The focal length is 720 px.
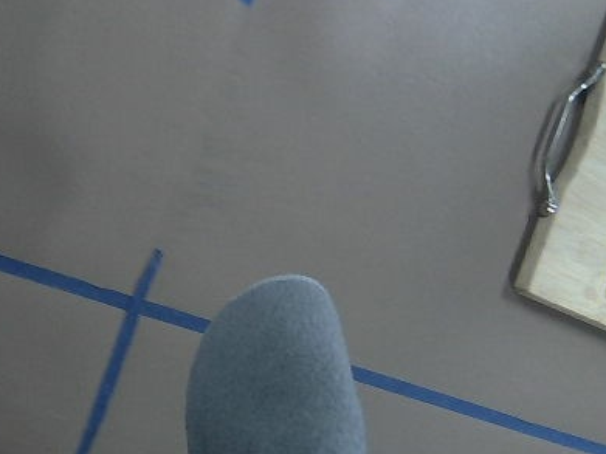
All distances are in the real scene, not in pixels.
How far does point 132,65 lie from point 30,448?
0.805 feet

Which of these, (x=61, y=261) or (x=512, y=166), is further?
(x=512, y=166)

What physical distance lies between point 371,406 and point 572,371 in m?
0.164

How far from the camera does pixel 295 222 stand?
1.580ft

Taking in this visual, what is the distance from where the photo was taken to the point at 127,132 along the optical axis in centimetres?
44.6

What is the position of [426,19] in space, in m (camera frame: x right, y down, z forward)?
(0.084, -0.142, 0.508)

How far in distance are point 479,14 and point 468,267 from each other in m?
0.177

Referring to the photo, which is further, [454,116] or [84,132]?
[454,116]

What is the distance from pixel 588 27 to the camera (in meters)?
0.549

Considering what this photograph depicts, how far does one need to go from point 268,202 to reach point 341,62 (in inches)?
4.16

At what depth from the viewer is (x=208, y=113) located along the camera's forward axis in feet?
1.514

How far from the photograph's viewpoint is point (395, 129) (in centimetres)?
50.3

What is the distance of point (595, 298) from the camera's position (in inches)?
21.24

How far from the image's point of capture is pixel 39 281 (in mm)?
430

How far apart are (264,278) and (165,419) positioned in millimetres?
112

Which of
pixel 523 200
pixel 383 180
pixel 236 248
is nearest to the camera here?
pixel 236 248

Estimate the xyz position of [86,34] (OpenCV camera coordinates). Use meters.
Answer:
(-0.132, -0.117, 0.437)

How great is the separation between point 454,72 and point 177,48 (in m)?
0.194

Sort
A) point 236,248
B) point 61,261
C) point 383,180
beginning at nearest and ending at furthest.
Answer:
point 61,261, point 236,248, point 383,180

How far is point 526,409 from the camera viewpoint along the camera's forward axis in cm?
54.1

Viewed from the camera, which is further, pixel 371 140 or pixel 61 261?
pixel 371 140

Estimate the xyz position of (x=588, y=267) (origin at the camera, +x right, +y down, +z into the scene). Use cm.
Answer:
(20.5, 3.0, 53.6)

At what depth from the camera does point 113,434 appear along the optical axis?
44.5 cm
